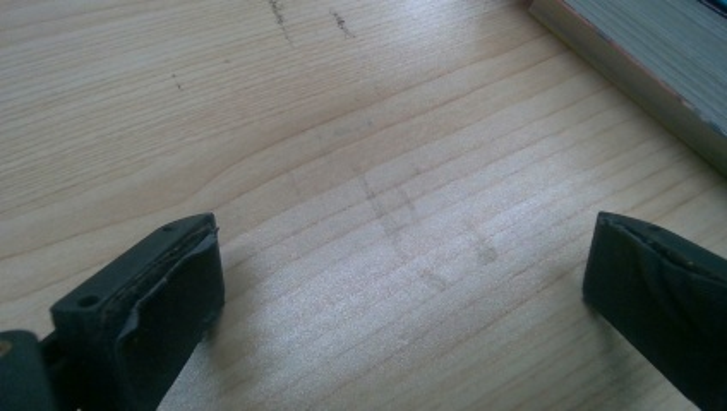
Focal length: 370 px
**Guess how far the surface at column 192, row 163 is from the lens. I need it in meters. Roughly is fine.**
0.12 m

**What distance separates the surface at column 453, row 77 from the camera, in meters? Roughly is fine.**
0.13 m

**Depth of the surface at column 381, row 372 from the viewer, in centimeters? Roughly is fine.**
9 cm

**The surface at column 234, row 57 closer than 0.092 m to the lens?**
no

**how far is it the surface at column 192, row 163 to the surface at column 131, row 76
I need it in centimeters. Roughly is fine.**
5 cm

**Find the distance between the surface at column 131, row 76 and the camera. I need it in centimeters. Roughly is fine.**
13 cm

